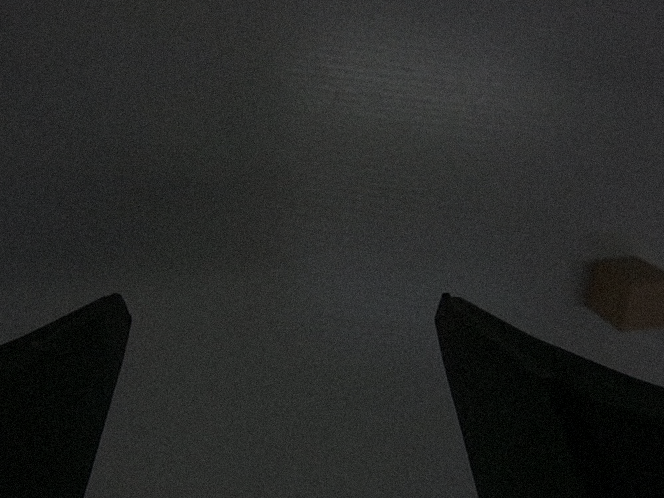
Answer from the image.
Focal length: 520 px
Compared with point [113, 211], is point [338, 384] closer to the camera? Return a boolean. false
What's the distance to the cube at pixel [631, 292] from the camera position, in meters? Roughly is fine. about 0.28 m
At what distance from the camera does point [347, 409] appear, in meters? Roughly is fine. about 0.31 m
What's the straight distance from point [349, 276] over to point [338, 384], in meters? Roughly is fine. about 0.07 m
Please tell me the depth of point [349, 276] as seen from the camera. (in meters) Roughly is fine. about 0.28 m
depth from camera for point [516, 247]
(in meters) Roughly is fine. about 0.29 m
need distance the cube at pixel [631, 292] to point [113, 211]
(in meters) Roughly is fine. about 0.27 m
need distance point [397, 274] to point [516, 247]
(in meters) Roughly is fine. about 0.07 m
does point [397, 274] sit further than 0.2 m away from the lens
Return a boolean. true
